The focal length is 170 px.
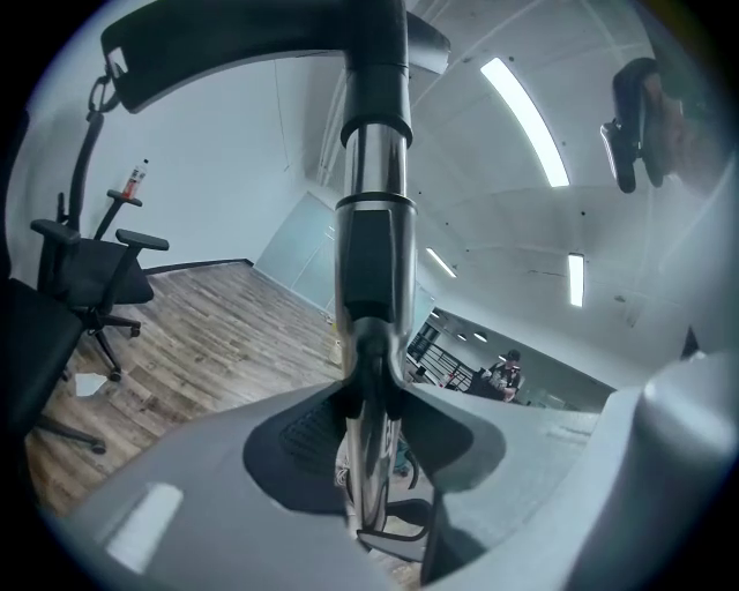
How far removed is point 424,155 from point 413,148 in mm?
233

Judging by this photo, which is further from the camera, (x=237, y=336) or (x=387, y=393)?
(x=237, y=336)

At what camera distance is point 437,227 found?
14.517ft

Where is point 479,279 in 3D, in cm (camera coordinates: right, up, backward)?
(328.4, 59.7, -484.1)

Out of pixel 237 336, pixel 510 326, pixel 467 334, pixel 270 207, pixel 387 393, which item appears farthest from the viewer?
pixel 467 334

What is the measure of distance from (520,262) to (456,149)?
9.103ft

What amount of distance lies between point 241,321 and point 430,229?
15.939ft

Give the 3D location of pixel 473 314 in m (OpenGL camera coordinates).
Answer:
(2.929, -0.441, -4.619)

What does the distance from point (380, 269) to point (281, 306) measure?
3248 mm

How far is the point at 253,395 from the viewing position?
39.07 inches

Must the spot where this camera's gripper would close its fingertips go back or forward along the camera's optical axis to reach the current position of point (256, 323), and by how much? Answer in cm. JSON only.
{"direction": "forward", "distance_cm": 173.9}

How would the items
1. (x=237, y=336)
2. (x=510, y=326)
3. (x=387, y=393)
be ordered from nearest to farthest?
(x=387, y=393), (x=237, y=336), (x=510, y=326)

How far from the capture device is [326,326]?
3568 millimetres

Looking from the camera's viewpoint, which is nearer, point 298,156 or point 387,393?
point 387,393

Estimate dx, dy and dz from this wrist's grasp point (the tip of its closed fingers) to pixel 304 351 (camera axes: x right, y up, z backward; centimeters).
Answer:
(-86.6, -60.5, -195.4)

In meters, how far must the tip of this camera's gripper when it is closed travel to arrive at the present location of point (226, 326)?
1.954

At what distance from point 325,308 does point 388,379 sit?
4.773 meters

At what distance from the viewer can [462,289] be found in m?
5.299

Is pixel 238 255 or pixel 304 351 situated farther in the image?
pixel 238 255

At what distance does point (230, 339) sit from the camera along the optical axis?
129.7 centimetres

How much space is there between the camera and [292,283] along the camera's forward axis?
4253 mm

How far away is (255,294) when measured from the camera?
8.357 ft

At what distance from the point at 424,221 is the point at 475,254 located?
1.676 metres

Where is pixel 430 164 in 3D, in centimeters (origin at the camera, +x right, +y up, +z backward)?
(108.8, 255.7, -272.8)

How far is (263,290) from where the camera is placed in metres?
3.001

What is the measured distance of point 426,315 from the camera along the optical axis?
20.054 ft

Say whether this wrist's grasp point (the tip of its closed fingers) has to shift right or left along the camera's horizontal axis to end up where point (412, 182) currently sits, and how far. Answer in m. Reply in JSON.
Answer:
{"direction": "right", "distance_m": 0.906}
